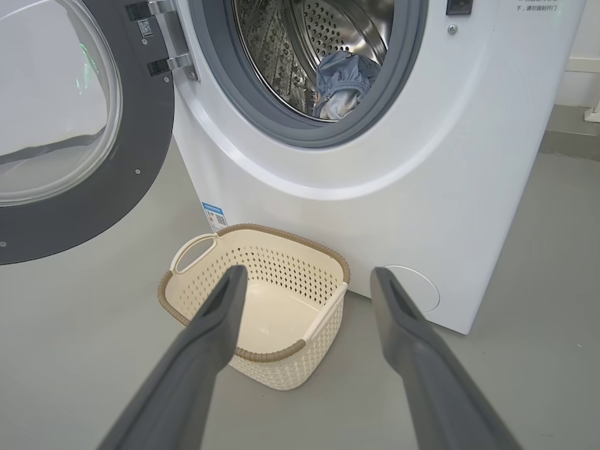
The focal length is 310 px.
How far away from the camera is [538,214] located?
2.277 ft

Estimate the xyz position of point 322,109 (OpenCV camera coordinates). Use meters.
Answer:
(0.037, -0.187, 0.504)

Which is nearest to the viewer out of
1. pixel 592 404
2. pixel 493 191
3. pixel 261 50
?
pixel 493 191

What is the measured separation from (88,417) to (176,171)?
795 millimetres

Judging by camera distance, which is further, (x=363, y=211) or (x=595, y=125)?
(x=595, y=125)

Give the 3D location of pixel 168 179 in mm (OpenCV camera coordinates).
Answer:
(-440, -153, 1046)

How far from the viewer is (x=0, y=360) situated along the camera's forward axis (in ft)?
1.862

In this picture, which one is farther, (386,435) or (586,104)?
(586,104)

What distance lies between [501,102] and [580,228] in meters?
0.572

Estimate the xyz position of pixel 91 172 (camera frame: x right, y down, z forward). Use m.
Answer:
(-0.283, -0.072, 0.418)

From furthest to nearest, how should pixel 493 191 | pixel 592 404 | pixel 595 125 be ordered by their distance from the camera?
1. pixel 595 125
2. pixel 592 404
3. pixel 493 191

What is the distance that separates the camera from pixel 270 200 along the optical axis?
0.539 meters

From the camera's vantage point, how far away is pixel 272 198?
0.533m

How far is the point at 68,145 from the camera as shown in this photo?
0.397 m

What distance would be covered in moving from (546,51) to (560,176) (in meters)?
0.757

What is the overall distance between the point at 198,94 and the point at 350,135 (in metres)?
0.271

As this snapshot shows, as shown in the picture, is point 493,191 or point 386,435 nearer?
point 493,191

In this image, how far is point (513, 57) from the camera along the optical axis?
0.248m

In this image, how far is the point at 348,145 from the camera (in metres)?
0.409

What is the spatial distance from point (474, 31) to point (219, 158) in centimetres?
40.9

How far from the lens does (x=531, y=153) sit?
0.924ft

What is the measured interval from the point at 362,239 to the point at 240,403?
0.976ft

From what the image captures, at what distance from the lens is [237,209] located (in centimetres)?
61.5
